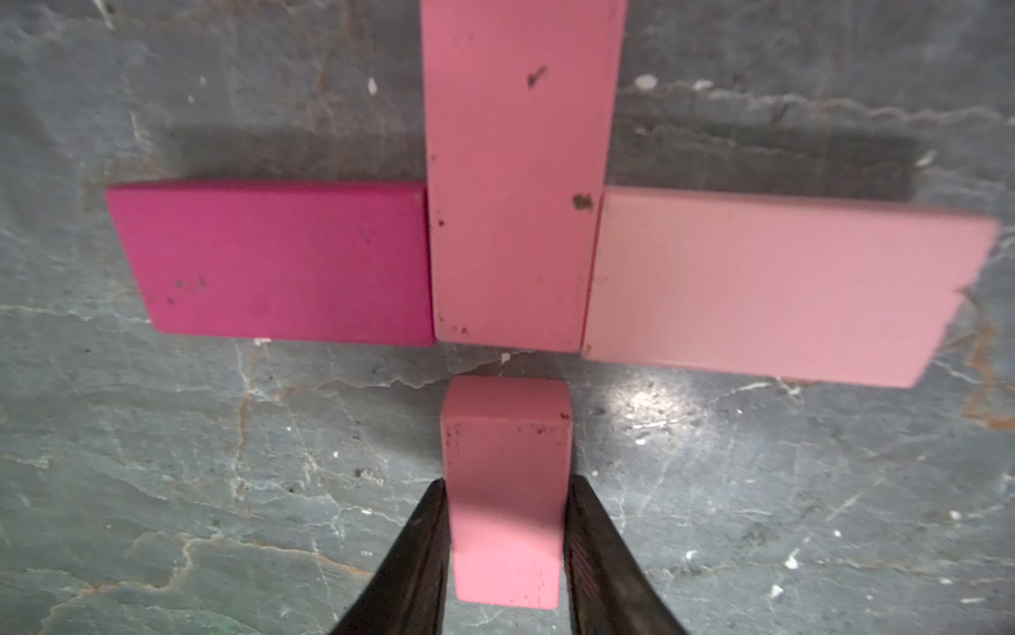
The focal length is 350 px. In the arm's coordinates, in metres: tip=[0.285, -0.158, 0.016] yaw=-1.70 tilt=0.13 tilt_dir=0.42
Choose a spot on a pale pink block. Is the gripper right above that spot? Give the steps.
Pale pink block: pixel (505, 419)
Spot straight below the gripper: (506, 504)
Error right in the image ≈ 0.001 m
Error up in the image ≈ 0.032 m
Image right, in the arm's axes = (cos(yaw), sin(yaw)) = (cos(-1.70), sin(-1.70)) = (-0.129, -0.992)
Image up, in the arm's axes = (-sin(yaw), cos(yaw)) = (0.992, -0.129)
Move = error right * image right + error up * image up = 0.001 * (-0.129, -0.992) + 0.032 * (0.992, -0.129) = (0.032, -0.005) m
New position = tip + move = (0.285, -0.158) + (0.032, -0.005) = (0.317, -0.163) m
Distance to move = sqrt(0.032^2 + (-0.005)^2) = 0.032 m
Lined up (within 0.02 m)? 0.032 >= 0.02, so no
